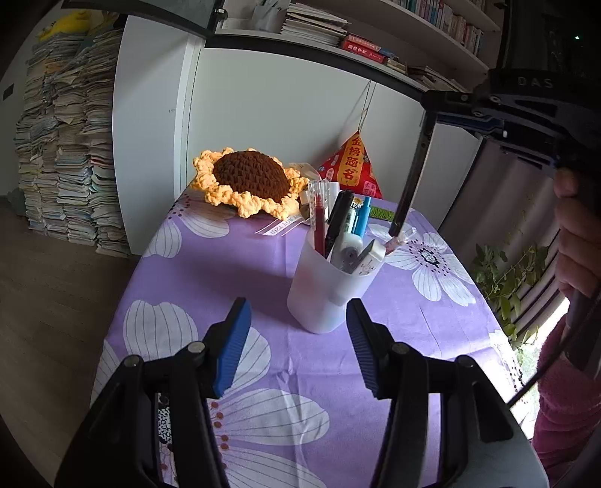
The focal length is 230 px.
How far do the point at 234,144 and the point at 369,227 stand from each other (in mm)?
469

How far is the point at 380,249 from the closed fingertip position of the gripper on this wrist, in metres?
0.091

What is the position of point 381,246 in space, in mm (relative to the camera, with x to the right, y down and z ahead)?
(67, 1, 186)

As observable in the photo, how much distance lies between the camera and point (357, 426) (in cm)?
15.6

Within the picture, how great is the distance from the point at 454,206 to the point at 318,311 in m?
1.001

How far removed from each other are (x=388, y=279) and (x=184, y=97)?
0.681 metres

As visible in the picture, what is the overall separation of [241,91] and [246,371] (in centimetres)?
65.4

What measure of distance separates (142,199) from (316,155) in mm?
591

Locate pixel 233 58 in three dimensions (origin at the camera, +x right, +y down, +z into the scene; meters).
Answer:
(-0.188, -0.511, 0.456)

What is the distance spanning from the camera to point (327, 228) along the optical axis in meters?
0.201

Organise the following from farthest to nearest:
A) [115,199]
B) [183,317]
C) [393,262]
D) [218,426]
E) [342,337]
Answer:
[115,199], [393,262], [342,337], [183,317], [218,426]

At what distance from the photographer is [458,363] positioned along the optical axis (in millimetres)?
63

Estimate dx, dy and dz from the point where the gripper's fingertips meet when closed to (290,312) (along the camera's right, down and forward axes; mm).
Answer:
(-12, 39, 112)

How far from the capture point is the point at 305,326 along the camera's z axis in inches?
9.08

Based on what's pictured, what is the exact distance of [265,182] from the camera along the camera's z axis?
343 millimetres

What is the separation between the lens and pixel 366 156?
0.597 meters

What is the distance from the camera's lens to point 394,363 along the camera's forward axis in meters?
0.072

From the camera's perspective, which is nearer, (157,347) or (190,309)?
(157,347)

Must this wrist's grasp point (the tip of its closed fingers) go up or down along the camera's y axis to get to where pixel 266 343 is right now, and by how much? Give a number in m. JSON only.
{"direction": "down", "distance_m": 0.060}

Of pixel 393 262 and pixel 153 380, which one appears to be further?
pixel 393 262

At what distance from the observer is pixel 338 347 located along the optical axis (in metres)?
0.222

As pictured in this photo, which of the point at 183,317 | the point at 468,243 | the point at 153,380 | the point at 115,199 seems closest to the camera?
the point at 153,380

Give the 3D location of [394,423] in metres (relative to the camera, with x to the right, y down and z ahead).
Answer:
(0.024, 0.047, 0.043)

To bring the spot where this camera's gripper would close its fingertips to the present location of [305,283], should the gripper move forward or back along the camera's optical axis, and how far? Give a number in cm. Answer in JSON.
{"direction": "forward", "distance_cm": 7.3}

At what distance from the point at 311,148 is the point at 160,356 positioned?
0.661m

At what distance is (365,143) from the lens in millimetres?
669

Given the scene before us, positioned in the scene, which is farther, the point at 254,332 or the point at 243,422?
the point at 254,332
